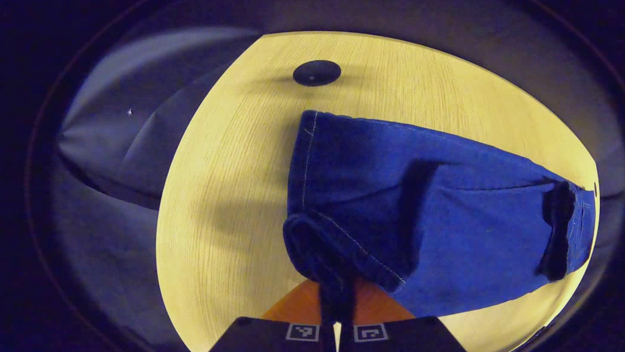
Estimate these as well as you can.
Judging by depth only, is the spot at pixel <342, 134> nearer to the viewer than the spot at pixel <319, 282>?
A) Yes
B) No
B) No
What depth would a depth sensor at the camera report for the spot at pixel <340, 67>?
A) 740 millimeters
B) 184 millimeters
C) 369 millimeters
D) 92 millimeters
B) 184 millimeters
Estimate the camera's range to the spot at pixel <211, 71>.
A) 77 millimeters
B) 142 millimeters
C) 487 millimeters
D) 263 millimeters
D) 263 millimeters
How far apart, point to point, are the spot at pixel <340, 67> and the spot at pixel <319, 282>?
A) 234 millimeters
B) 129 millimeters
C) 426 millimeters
A) 234 millimeters
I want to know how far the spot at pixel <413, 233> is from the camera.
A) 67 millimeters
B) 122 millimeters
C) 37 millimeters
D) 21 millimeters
B) 122 millimeters
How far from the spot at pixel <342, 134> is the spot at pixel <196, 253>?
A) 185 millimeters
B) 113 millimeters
A) 185 millimeters
